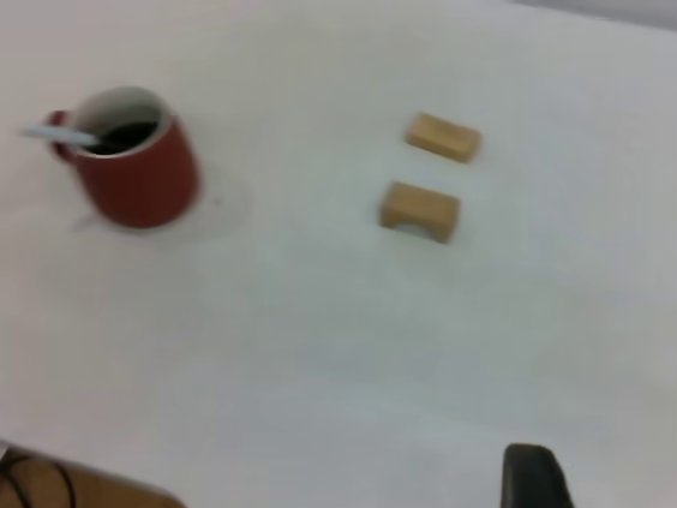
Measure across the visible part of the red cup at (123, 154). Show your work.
Physical size ≈ 10.2 cm
Edges: (99, 93), (153, 226)
Apparent size = sqrt((153 - 99)^2 + (226 - 93)^2) = 144 px
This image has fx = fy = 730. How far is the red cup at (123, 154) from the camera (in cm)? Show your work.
Depth = focal length * physical size / apparent size = 730 * 10.2 / 144 = 51.7 cm
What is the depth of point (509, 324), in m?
0.525
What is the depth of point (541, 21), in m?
0.699
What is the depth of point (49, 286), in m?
0.536
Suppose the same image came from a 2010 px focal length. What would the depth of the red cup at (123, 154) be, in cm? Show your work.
Depth = focal length * physical size / apparent size = 2010 * 10.2 / 144 = 142.4 cm
